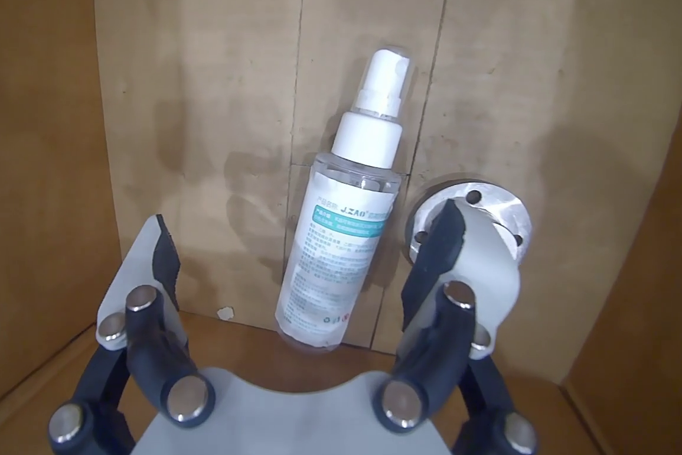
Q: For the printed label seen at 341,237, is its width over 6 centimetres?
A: No
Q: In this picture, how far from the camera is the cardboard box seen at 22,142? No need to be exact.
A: 12 centimetres
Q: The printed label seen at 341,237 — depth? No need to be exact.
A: 12 centimetres
